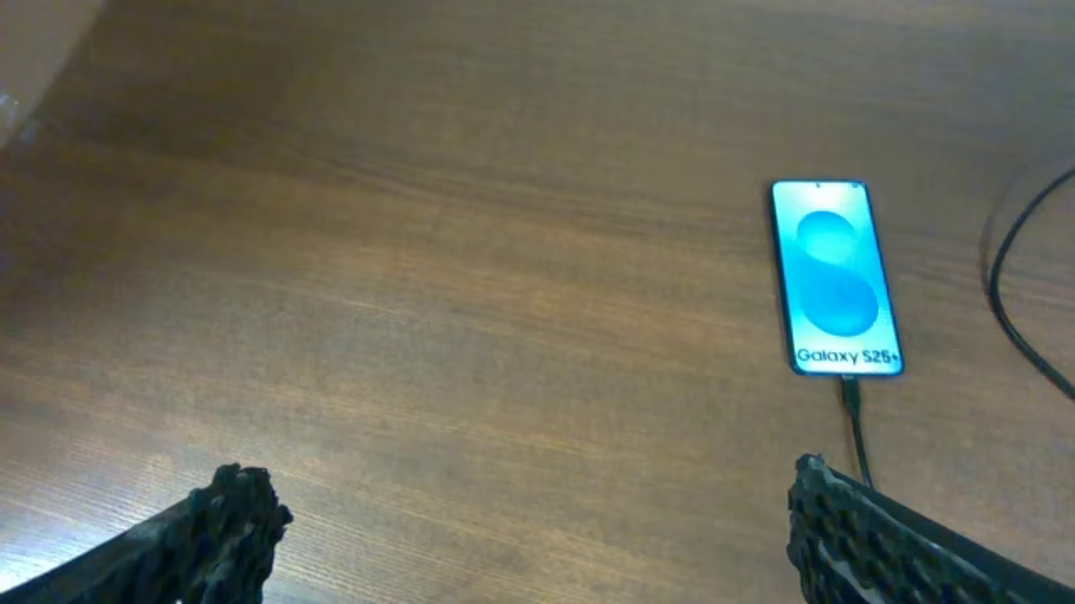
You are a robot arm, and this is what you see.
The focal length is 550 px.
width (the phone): 3.1 inches.
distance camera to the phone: 15.2 inches.
